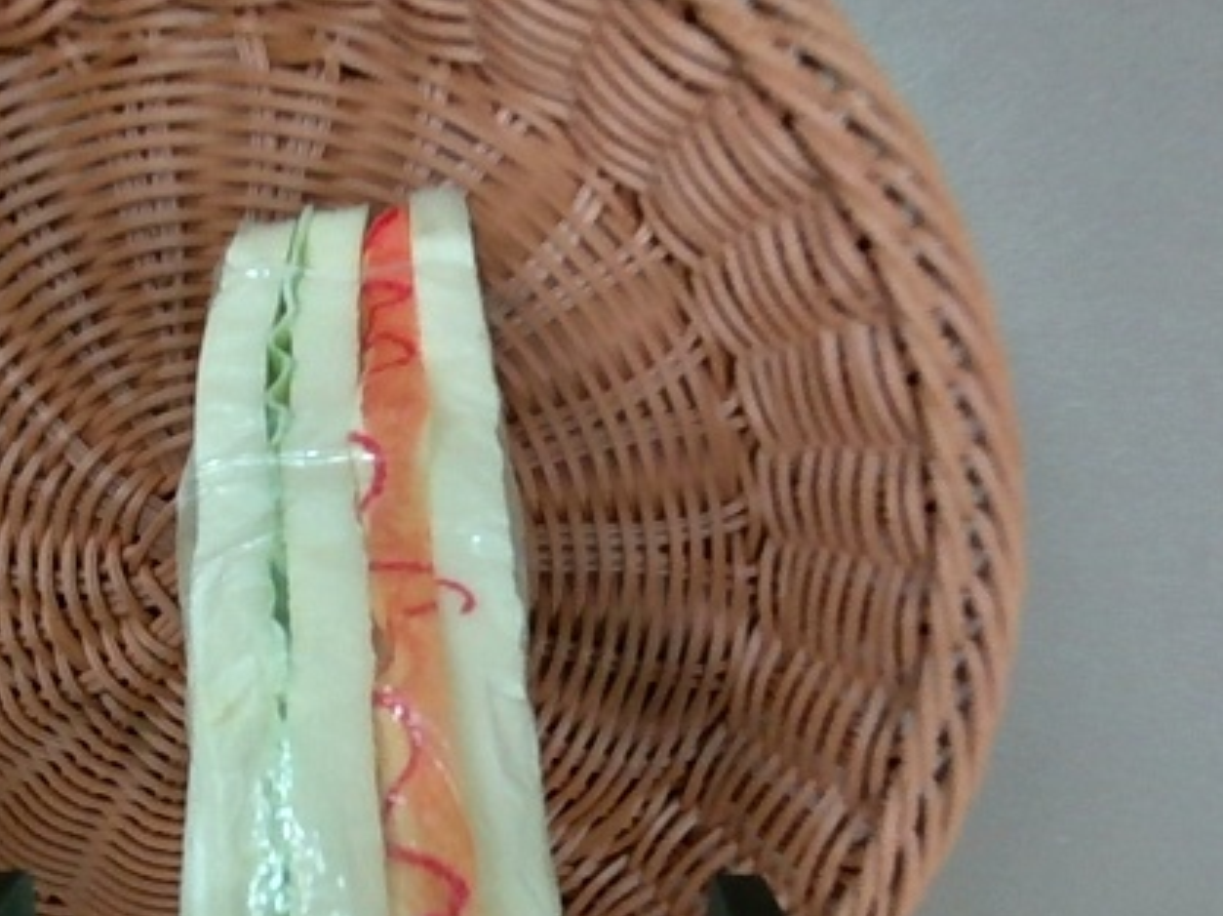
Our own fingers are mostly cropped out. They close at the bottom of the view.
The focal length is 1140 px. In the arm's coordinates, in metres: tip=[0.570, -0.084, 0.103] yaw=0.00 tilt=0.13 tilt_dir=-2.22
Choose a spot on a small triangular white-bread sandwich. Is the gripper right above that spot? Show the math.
Small triangular white-bread sandwich: pixel (364, 721)
Where the gripper would land: (380, 890)
Gap right in the picture ≈ -0.001 m
Gap up in the picture ≈ 0.028 m
Picture right, in the arm's axes = (cos(yaw), sin(yaw)) = (cos(0.00), sin(0.00)) = (1.000, 0.000)
Picture up, in the arm's axes = (-sin(yaw), cos(yaw)) = (0.000, 1.000)
Move = gap right * picture right + gap up * picture up = -0.001 * (1.000, 0.000) + 0.028 * (0.000, 1.000) = (-0.001, 0.028) m
New position = tip + move = (0.570, -0.084) + (-0.001, 0.028) = (0.569, -0.056) m
Length of the move = sqrt((-0.001)^2 + 0.028^2) = 0.028 m
Lined up (within 0.02 m)? 0.028 >= 0.02, so no
